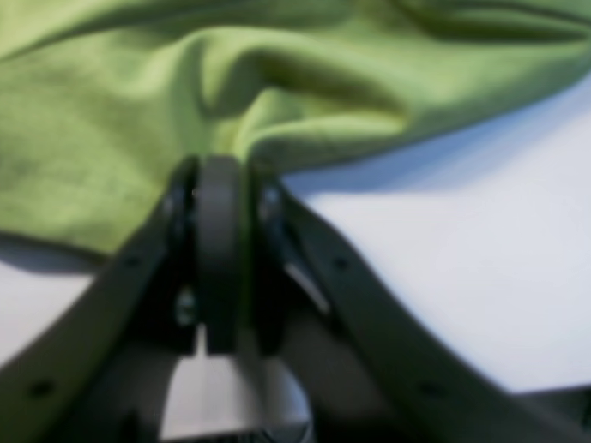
How much more remote from the camera is pixel (414, 206) than pixel (99, 431)? I need it in millimetres.
About 68 millimeters further away.

How far is pixel (399, 194) from where the picture was taken? I need it in millimetres.
It's about 125 millimeters away.

I want to know how far pixel (65, 41) is from the camera. I need it in millimetres.
It's about 122 millimeters away.

